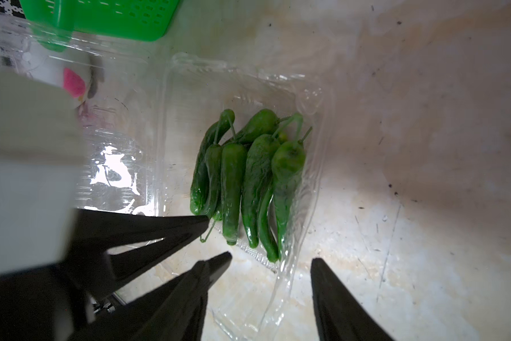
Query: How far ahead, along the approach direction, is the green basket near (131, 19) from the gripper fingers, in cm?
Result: 16 cm
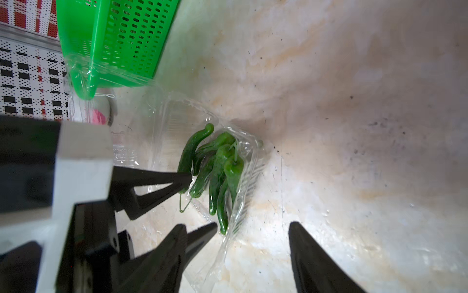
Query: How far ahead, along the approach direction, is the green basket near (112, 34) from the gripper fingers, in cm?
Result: 18 cm
